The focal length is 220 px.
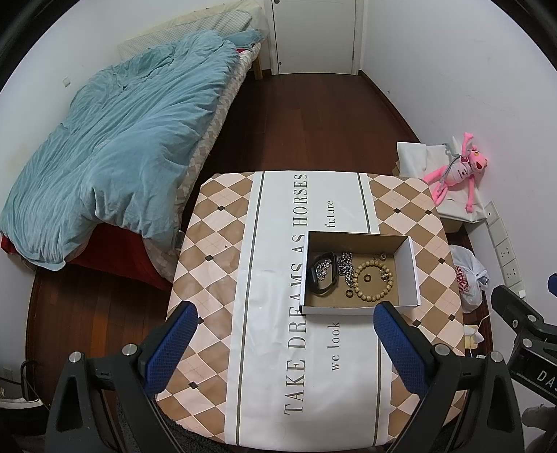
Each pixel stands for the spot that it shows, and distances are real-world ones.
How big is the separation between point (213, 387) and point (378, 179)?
1.793 feet

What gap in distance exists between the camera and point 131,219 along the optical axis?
1.286 feet

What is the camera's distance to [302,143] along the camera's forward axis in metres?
1.269

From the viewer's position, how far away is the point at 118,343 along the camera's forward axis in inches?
27.86

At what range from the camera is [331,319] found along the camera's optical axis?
1.090ft

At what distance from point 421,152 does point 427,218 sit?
662 millimetres

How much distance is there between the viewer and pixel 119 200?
1.209 ft

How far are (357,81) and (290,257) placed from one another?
2.271 metres

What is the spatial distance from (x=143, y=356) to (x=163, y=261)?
494mm

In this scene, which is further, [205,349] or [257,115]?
[257,115]

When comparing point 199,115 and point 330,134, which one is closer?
point 199,115

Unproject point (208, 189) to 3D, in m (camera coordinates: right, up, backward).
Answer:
(-0.167, 0.089, -0.508)

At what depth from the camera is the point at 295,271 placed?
383mm

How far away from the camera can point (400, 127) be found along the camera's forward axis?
1347 mm

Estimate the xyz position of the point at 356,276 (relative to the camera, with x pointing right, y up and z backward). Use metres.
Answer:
(0.134, -0.085, -0.359)

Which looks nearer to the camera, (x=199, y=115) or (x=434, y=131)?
(x=199, y=115)

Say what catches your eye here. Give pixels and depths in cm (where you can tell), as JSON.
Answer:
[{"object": "pink plush toy", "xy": [460, 170], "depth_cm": 67.1}, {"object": "black band", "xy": [323, 273]}, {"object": "teal duvet", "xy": [119, 148], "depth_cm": 39.6}, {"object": "open cardboard box", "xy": [409, 272], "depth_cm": 30.6}, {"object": "wooden bead bracelet", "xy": [373, 279]}, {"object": "patterned cloth", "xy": [275, 355], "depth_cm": 30.9}]

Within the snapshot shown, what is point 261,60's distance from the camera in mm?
1833
